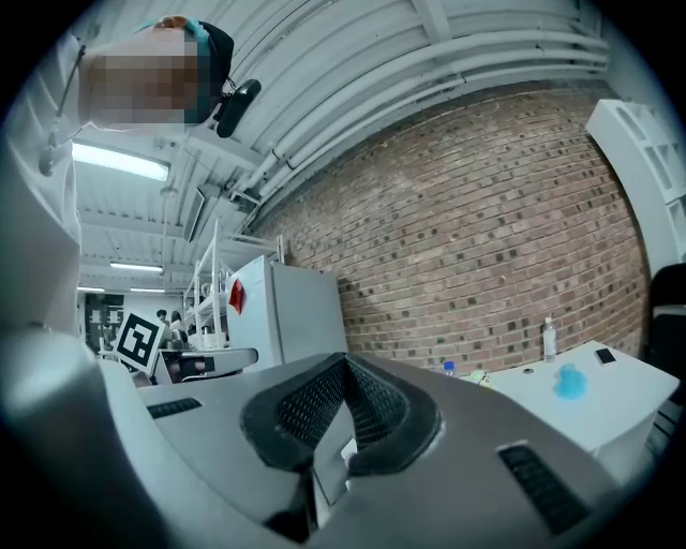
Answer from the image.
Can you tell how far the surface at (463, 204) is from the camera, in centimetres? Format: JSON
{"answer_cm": 72.7}
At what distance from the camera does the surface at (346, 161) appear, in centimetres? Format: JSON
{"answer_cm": 119.9}
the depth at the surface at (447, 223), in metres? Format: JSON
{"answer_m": 0.779}
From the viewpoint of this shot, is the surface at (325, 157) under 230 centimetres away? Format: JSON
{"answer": true}
